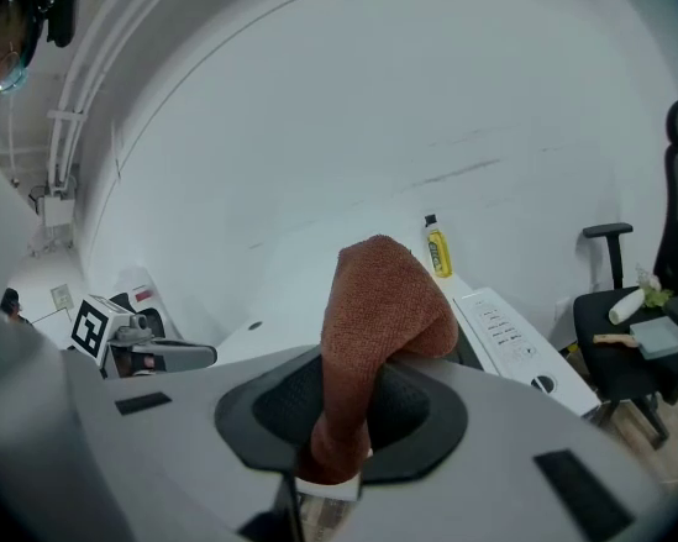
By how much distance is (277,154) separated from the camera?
2.021 ft

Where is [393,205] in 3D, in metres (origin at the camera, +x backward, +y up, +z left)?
(-0.590, 0.221, -0.184)

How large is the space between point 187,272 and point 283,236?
0.721 meters

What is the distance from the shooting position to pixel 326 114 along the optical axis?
1.742 feet

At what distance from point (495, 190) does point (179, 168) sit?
1.452 m

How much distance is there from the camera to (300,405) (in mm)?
79

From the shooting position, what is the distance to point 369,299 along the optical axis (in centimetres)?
9.1

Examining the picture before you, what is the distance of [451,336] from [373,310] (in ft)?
0.168

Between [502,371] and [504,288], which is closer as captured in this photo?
[502,371]

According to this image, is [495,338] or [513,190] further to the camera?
[513,190]

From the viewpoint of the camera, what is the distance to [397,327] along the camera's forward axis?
8.3 cm

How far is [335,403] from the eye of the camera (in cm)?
9.1

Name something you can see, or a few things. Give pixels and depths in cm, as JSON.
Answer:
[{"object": "cloth", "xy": [368, 347], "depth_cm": 8.1}]

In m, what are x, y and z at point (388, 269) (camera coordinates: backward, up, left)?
(-0.095, 0.000, -0.026)

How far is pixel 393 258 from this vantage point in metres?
0.096

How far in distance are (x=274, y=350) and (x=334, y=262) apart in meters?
0.366

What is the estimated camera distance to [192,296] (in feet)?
3.231
